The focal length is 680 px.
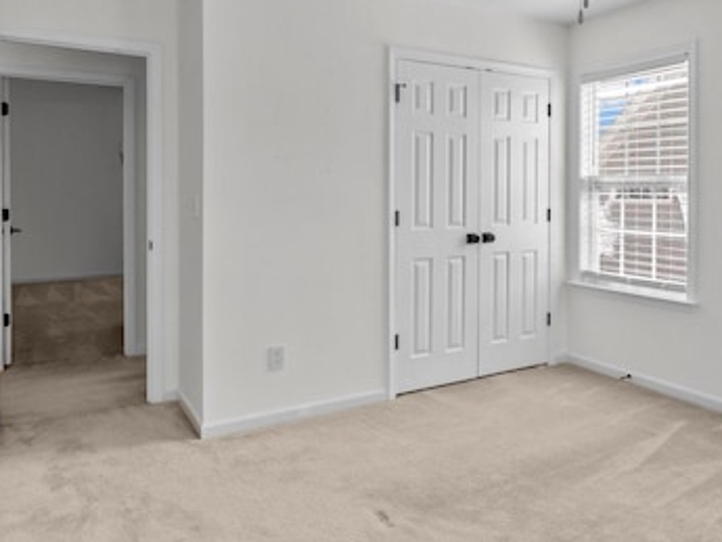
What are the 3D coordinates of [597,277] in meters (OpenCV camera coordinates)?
(1.66, 0.04, 4.59)

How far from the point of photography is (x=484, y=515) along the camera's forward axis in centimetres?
268

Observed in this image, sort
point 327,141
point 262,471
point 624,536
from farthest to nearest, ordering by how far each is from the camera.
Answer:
point 327,141 → point 262,471 → point 624,536

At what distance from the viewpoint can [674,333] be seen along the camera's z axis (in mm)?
3928

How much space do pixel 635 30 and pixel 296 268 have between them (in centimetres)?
258

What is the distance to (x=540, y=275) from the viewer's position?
184 inches

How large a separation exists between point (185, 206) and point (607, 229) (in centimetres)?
272

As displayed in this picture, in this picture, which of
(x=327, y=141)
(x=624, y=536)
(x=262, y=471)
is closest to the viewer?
(x=624, y=536)

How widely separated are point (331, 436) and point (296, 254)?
3.26 ft

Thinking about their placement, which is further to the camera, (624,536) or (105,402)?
(105,402)

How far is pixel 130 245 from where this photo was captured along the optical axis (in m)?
5.44

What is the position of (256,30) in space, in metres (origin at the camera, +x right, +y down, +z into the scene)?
(-0.55, -1.28, 3.63)

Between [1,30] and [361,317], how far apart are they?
243 cm

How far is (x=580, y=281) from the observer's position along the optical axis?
467cm

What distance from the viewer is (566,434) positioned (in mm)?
3485

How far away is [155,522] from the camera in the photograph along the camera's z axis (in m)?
2.77

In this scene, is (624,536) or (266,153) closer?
(624,536)

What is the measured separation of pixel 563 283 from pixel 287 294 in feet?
6.83

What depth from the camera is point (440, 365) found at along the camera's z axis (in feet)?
14.3

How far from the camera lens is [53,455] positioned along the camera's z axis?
350 cm

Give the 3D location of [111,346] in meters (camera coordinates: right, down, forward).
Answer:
(-1.87, 0.56, 5.54)

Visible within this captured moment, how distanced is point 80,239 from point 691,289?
5.76 meters
